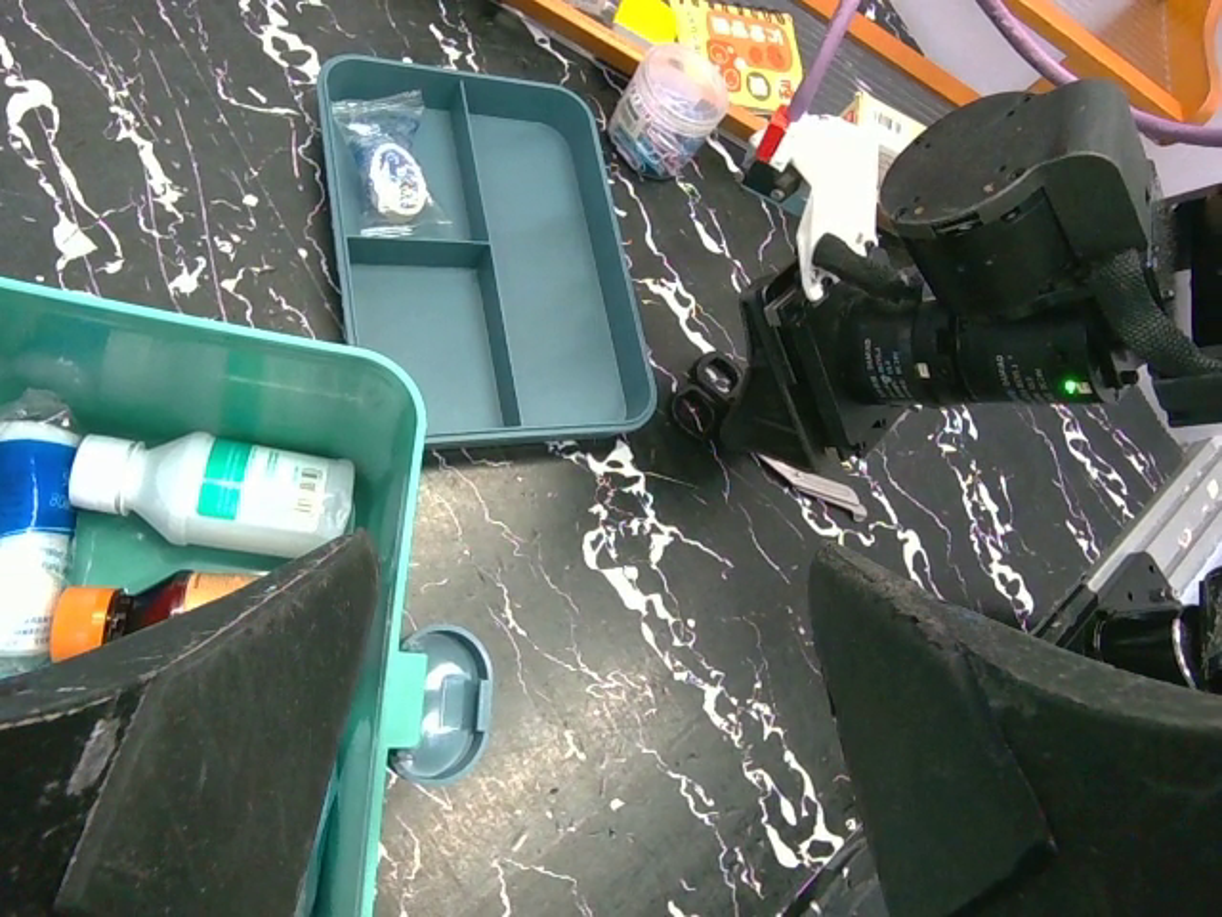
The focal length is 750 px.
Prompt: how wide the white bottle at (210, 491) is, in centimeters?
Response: Approx. 4.1 cm.

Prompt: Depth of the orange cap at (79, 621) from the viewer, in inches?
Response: Approx. 10.2 in.

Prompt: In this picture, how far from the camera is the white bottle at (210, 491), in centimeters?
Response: Approx. 28.3 cm.

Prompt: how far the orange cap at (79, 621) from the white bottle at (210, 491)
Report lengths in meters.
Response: Approx. 0.061 m.

